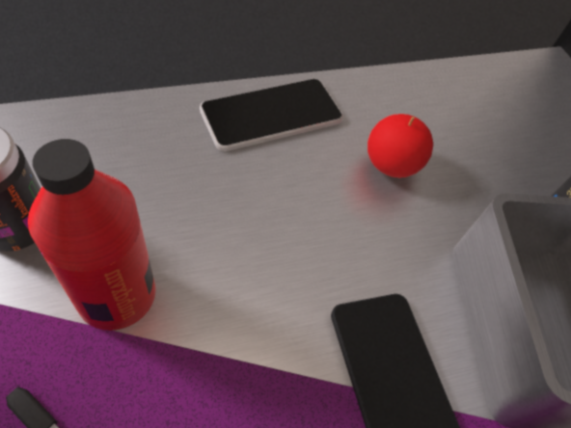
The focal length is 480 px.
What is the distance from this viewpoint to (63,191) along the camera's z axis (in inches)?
10.26

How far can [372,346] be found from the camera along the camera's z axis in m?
0.40

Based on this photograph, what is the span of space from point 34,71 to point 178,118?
115.3cm

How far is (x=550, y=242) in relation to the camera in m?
0.46

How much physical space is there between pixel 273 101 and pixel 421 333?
0.29 metres

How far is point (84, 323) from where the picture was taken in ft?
1.28

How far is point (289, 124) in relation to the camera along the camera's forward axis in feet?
1.74

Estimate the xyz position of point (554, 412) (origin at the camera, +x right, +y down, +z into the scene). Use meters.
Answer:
(0.183, 0.135, 0.336)

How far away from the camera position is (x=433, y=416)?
374mm

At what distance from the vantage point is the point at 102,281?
12.51 inches

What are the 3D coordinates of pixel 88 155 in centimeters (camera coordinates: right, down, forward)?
(-11.0, -3.3, 26.4)

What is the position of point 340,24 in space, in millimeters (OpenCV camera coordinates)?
(198, -687, 1740)

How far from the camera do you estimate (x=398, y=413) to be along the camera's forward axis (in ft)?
1.22

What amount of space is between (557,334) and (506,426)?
10.2 centimetres

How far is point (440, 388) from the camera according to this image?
0.39 m
